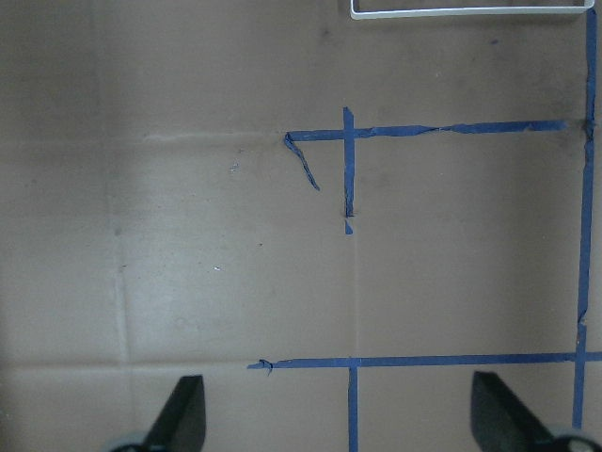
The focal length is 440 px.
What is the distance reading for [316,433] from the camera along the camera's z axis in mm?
480

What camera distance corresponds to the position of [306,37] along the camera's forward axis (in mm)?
432

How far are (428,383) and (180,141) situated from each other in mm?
365

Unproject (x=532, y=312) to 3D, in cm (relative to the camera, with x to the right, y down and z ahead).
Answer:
(24.0, 9.0, 45.6)

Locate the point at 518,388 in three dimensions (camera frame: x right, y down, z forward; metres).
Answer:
(0.231, 0.173, 0.466)

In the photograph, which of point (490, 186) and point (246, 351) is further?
point (246, 351)

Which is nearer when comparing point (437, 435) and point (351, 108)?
point (351, 108)

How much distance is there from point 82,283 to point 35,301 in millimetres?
57

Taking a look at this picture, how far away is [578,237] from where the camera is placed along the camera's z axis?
1.462 ft

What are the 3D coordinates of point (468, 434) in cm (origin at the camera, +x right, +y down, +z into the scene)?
(18.0, 22.7, 47.5)

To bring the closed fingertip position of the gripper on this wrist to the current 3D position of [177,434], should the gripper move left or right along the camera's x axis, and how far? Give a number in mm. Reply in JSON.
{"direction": "left", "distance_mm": 45}

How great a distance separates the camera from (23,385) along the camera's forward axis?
484 millimetres

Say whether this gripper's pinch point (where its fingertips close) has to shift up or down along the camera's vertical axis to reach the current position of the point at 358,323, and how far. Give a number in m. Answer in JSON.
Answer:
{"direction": "down", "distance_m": 0.045}

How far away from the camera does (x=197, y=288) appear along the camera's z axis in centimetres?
46.5

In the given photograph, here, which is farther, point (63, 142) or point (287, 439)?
point (287, 439)

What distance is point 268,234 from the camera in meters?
0.456

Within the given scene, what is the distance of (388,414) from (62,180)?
0.426m

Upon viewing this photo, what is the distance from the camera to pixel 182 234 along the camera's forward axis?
458 millimetres

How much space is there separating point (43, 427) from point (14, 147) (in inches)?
12.26

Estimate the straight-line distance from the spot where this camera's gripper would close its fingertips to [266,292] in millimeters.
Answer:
308

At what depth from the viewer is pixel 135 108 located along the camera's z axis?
0.444 metres

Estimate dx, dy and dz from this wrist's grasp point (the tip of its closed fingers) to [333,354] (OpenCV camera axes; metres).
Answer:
(0.021, 0.080, 0.309)

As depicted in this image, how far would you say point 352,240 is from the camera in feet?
1.489

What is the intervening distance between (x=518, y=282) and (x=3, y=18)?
0.591m

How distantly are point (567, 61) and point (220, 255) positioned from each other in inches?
15.63
